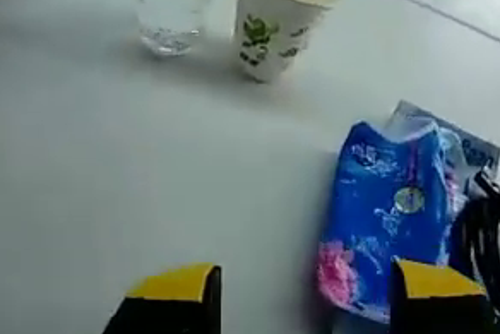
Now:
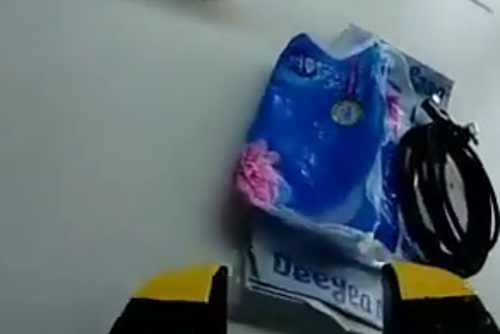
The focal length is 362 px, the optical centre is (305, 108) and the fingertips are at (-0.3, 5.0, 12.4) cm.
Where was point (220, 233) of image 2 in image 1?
[299, 325]
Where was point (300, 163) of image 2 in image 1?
[370, 255]
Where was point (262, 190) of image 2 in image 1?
[342, 291]
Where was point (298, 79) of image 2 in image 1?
[361, 168]
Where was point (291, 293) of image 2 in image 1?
out of view
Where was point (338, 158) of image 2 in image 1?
[404, 245]
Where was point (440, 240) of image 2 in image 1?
[494, 306]
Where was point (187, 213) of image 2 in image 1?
[264, 306]
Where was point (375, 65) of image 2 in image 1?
[435, 153]
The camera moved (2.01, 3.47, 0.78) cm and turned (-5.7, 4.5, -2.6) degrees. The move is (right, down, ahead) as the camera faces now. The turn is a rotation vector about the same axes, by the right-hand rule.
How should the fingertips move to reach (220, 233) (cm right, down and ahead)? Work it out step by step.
Same point in image 1: (299, 325)
Lens distortion: too large to triangulate
Depth: about 16.5 cm
Right of the camera: about -4.2 cm
Down from the camera: about 6.1 cm
Offset = (right, down, depth) - fingertips = (-4.2, 6.1, 16.5) - (-0.3, 5.0, 12.4) = (-3.9, 1.1, 4.1) cm
Between the fingers? no
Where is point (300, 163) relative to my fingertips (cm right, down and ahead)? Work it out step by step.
Same point in image 1: (370, 255)
Lens distortion: too large to triangulate
Depth: about 17.9 cm
Right of the camera = (x - centre x) * depth / focal length = (300 - 305) * 17.9 / 362 = -0.2 cm
Down from the camera = (y - centre y) * depth / focal length = (163 - 108) * 17.9 / 362 = 2.7 cm
Offset = (right, down, depth) - fingertips = (-0.2, 2.7, 17.9) - (-0.3, 5.0, 12.4) = (0.1, -2.3, 5.5) cm
Between the fingers? no
